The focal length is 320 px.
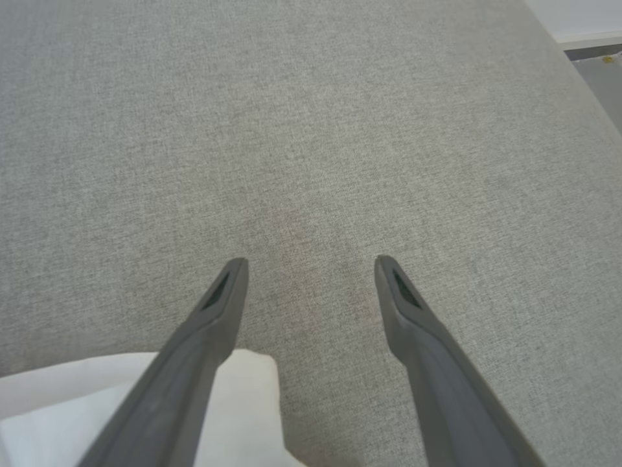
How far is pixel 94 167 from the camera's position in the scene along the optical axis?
0.16 metres

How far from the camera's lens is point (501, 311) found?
154 millimetres

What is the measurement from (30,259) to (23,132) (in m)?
0.07

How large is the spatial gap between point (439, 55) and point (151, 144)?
0.605 ft

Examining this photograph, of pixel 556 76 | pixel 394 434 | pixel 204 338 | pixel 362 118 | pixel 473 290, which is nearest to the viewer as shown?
pixel 204 338

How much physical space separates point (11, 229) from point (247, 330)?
11.7 centimetres

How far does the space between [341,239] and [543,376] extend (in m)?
0.12

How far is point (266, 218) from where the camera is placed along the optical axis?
15.7 centimetres

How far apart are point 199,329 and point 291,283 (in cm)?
7.1

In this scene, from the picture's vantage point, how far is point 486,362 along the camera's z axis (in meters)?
0.14

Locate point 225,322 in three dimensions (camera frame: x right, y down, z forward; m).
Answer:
(-0.024, 0.024, 0.086)

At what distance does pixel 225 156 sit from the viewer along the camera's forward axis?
167mm

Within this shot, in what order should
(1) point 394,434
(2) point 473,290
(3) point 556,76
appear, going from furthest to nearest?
(3) point 556,76
(2) point 473,290
(1) point 394,434

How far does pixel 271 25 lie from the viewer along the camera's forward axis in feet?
0.69

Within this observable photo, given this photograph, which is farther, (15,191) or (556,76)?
(556,76)

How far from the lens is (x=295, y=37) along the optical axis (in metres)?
0.21

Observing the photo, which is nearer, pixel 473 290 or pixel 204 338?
pixel 204 338

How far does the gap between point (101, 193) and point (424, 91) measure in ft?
0.61

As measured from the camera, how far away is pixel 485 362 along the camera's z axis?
144 millimetres

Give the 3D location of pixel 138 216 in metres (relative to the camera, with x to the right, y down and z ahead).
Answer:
(-0.081, -0.008, 0.152)

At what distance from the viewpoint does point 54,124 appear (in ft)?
0.55

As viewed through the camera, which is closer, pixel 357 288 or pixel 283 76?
pixel 357 288

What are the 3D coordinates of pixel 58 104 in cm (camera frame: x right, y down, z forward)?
(-13.2, -6.7, 17.2)
